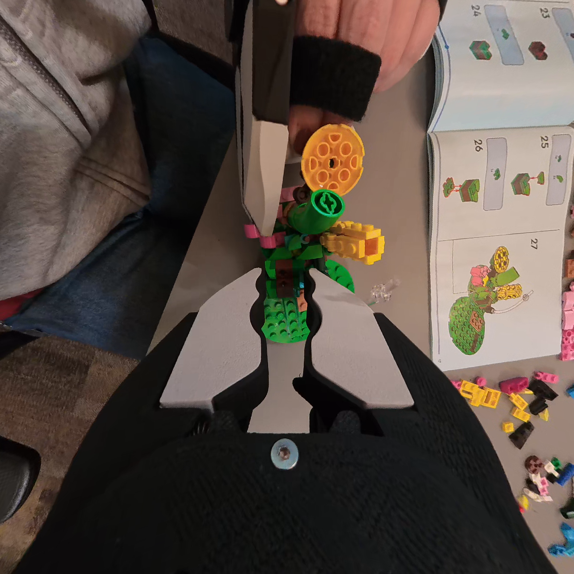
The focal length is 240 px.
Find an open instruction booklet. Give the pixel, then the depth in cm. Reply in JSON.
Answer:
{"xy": [497, 248], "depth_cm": 20.3}

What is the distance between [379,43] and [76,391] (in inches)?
48.01

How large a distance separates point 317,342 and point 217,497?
0.157ft

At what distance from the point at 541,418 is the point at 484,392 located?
69mm

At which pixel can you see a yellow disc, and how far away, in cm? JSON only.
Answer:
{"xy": [332, 158], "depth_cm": 11.2}

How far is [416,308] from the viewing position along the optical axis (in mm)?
203

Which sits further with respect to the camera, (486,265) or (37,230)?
(486,265)

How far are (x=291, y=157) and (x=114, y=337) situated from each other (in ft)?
1.025

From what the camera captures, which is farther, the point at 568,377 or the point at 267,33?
the point at 568,377

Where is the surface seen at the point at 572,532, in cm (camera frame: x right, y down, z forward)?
(28.4, 24.5, 24.0)

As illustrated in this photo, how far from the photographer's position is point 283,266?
14.1 centimetres

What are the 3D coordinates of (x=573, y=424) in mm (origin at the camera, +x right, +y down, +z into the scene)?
(277, 132, 232)

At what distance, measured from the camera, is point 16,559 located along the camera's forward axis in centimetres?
90.8

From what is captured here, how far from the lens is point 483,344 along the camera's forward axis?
0.212 m

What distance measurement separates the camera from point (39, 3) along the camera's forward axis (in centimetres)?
10.7

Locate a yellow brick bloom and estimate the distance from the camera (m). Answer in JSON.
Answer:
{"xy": [357, 241], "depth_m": 0.106}

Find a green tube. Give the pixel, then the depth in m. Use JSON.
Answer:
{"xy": [323, 207], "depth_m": 0.106}

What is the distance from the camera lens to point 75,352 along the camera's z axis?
866 mm

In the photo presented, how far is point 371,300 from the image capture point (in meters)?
0.198

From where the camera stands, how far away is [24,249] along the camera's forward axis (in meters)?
0.182

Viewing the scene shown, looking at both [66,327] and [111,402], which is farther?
[66,327]
